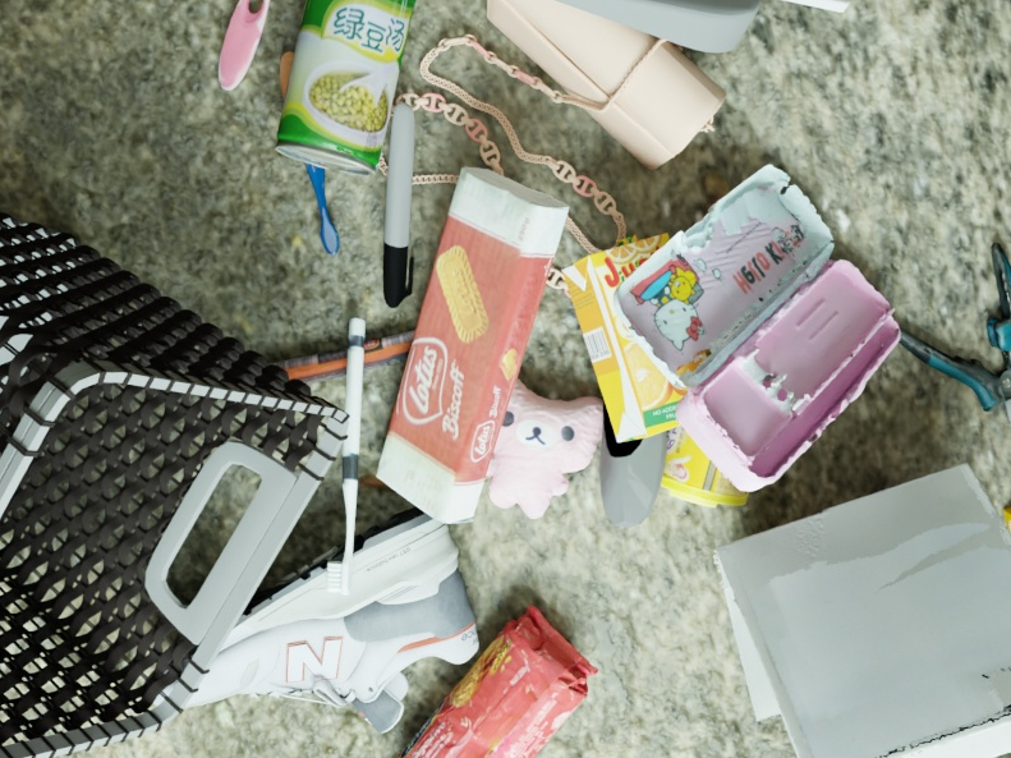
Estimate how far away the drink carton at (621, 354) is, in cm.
73.5
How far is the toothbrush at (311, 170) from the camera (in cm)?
78.7
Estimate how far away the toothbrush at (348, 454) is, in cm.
78.0
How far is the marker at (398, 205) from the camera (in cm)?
77.8
